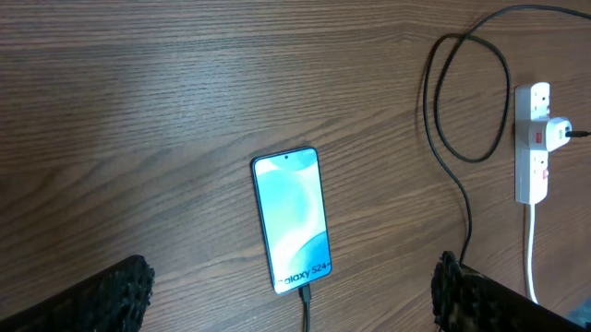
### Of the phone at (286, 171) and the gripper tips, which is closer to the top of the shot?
The phone at (286, 171) is closer to the top edge than the gripper tips.

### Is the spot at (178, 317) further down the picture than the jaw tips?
Yes.

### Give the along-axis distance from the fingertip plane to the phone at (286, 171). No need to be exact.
Around 8 in forward.

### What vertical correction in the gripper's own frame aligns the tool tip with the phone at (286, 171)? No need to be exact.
Move the gripper 3 in down.

